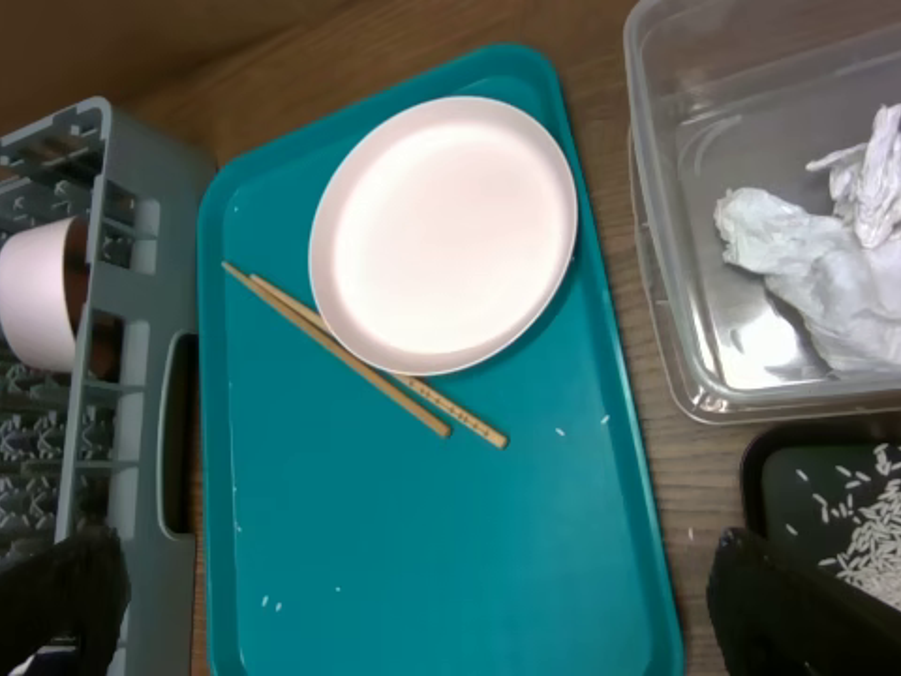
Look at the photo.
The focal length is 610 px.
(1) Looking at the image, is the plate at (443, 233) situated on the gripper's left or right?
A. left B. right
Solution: B
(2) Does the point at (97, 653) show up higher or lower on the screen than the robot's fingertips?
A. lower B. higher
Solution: A
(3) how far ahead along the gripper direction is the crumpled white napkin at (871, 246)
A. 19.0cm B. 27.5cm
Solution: A
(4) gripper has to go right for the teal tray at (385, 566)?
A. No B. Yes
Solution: A
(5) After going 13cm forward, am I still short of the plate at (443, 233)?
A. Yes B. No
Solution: A
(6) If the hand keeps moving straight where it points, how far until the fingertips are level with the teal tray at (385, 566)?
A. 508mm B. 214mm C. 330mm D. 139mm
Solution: B
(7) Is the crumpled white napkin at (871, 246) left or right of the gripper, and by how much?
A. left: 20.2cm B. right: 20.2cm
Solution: B
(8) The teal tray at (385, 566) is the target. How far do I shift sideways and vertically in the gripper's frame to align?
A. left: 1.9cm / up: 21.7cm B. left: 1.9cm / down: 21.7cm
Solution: B
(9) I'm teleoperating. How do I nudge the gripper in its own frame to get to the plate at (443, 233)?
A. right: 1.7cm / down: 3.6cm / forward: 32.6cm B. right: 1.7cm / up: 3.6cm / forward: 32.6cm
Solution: A
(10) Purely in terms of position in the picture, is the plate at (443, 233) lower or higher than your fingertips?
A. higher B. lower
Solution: A
